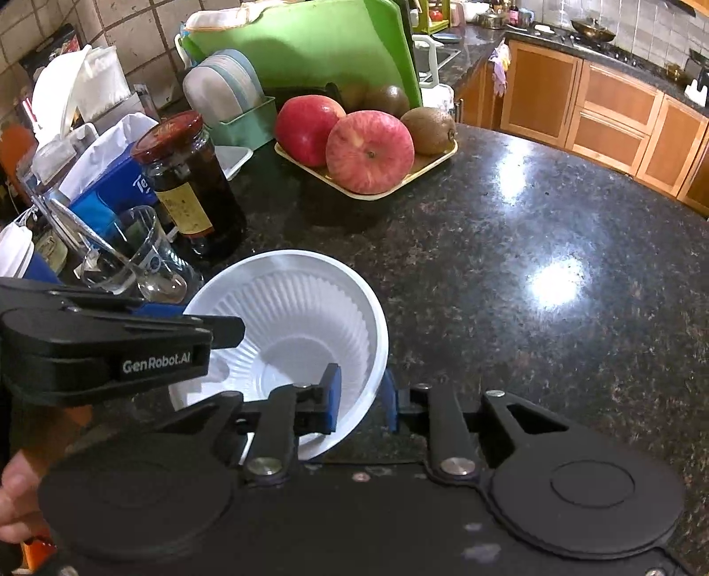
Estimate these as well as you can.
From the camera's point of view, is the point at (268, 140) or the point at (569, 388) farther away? the point at (268, 140)
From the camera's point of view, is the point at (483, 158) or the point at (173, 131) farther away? the point at (483, 158)
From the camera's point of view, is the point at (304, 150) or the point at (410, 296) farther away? the point at (304, 150)
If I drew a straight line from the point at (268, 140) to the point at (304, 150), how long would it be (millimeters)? approx. 133 millimeters
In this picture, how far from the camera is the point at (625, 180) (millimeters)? approx. 296 millimeters
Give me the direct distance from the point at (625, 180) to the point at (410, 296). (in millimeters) approx. 325 millimeters
